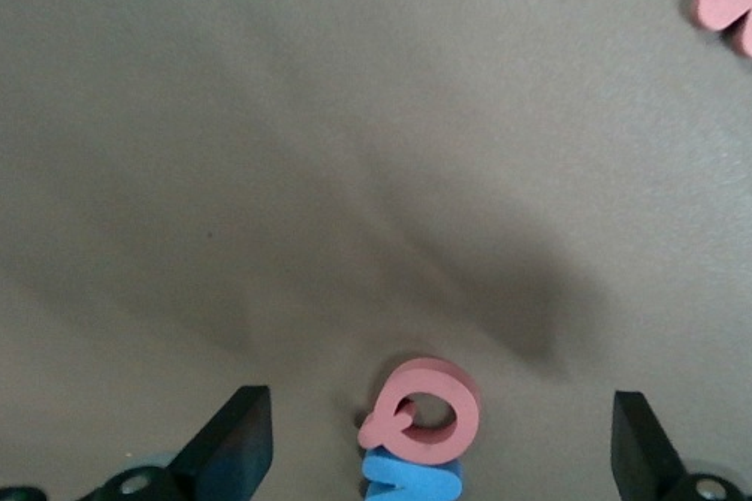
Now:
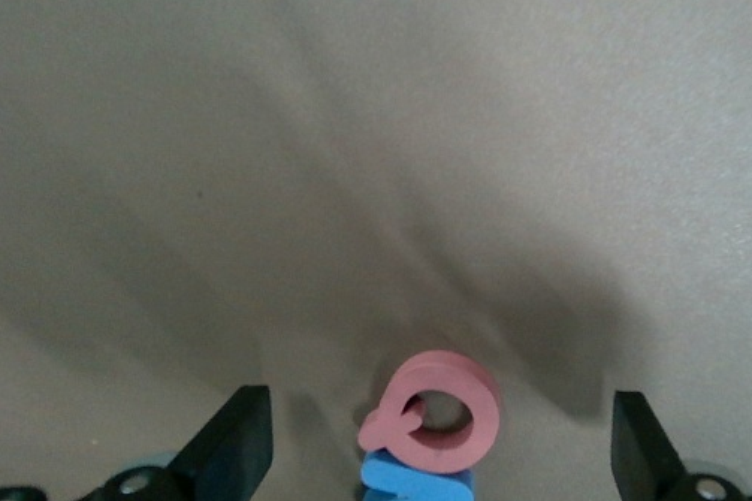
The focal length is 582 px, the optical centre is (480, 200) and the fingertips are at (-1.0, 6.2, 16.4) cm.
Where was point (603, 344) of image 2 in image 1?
[566, 327]
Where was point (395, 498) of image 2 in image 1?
[393, 489]
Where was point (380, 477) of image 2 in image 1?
[379, 471]
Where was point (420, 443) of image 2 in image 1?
[412, 439]
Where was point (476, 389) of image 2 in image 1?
[457, 390]
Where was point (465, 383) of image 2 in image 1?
[448, 385]
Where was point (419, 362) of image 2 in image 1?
[407, 369]
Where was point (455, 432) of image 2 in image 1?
[442, 428]
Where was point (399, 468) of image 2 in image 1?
[396, 462]
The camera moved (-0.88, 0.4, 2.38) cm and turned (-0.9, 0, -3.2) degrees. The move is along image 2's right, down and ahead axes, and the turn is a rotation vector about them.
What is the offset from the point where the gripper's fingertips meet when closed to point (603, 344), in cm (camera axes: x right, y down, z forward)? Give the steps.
Same point in image 1: (566, 327)
Lens distortion: small
Corrected for the turn = (566, 327) rotated by (0.9, 0, 3.2) degrees = (559, 322)
Disparity in x = 559 − 603 = -44 px
Pixels from centre = 559 − 480 = 79 px
Depth = (focal length × move right − pixels from centre × move ahead) / disparity = (582 × (-0.88) − 79 × 2.38) / (-44) = (-512.16 − 188.02) / (-44) = -700.18 / (-44) = 15.9 cm
Right of the camera = (x − centre x) × depth / focal length = (603 − 480) × 15.9 / 582 = 3.4 cm
Down from the camera = (y − centre y) × depth / focal length = (344 − 200) × 15.9 / 582 = 3.9 cm
Offset = (right, down, depth) − fingertips = (3.4, 3.9, 15.9) − (-1.0, 6.2, 16.4) = (4.4, -2.3, -0.5) cm
Would the fingertips close on that exact spot? no
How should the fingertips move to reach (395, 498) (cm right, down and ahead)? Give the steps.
Same point in image 1: (393, 489)
Lens distortion: small
Corrected for the turn = (393, 489) rotated by (0.9, 0, 3.2) degrees = (378, 472)
Disparity in y = 472 − 498 = -26 px
Pixels from centre = 472 − 200 = 272 px
Depth = (focal length × move down − pixels from centre × move ahead) / disparity = (582 × 0.4 − 272 × 2.38) / (-26) = (232.8 − 647.36) / (-26) = -414.56 / (-26) = 15.9 cm
Right of the camera = (x − centre x) × depth / focal length = (395 − 480) × 15.9 / 582 = -2.3 cm
Down from the camera = (y − centre y) × depth / focal length = (498 − 200) × 15.9 / 582 = 8.1 cm
Offset = (right, down, depth) − fingertips = (-2.3, 8.1, 15.9) − (-1.0, 6.2, 16.4) = (-1.3, 1.9, -0.5) cm
Would the fingertips close on that exact spot? no
